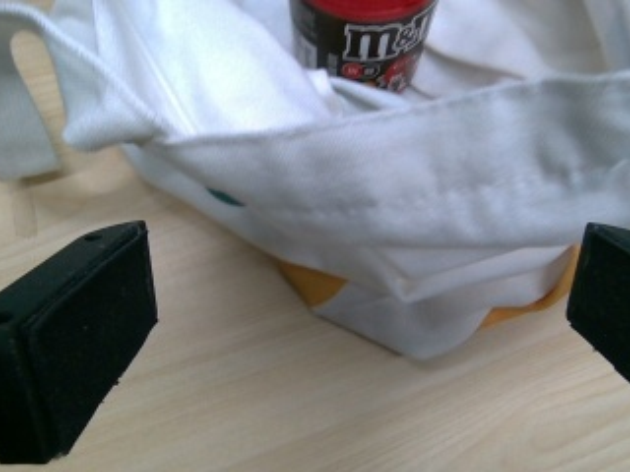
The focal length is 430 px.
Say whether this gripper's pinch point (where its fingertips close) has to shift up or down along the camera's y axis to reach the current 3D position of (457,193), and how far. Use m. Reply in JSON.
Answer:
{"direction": "up", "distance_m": 0.018}

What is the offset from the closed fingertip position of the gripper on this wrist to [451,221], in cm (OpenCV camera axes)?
(2.2, -1.1, -0.4)

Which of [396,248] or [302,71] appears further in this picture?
[302,71]

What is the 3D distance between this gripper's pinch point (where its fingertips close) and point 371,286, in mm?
39

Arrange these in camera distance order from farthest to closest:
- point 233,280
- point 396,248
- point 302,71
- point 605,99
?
point 233,280
point 302,71
point 396,248
point 605,99

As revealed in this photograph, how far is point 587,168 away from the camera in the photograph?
9.7cm

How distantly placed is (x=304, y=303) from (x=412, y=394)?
0.059 m

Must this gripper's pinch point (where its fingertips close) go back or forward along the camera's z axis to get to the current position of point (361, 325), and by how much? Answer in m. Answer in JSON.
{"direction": "forward", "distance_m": 0.062}

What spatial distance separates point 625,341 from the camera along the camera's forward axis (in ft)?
0.254

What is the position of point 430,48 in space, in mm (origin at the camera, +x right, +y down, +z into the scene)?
(61, -100, 223)

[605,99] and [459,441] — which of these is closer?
[605,99]

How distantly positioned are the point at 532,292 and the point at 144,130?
0.465ft

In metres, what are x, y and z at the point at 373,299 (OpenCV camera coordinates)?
(0.023, 0.025, 0.167)

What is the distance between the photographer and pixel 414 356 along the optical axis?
0.172m

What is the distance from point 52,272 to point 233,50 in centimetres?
10.8

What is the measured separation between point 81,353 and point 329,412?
125 millimetres

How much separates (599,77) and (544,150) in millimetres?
19

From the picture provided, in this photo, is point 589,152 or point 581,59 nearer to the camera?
point 589,152

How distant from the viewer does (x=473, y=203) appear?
10.7cm

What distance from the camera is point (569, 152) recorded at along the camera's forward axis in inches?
3.82

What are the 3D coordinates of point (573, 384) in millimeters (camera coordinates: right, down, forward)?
(110, 63, 176)

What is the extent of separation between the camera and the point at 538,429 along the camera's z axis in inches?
6.70

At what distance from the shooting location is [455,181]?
106 millimetres

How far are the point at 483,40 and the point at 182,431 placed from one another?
0.739ft

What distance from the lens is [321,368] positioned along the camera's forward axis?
0.586 feet

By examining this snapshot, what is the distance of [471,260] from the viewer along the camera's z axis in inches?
5.08

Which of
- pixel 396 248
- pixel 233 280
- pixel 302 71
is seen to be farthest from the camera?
pixel 233 280
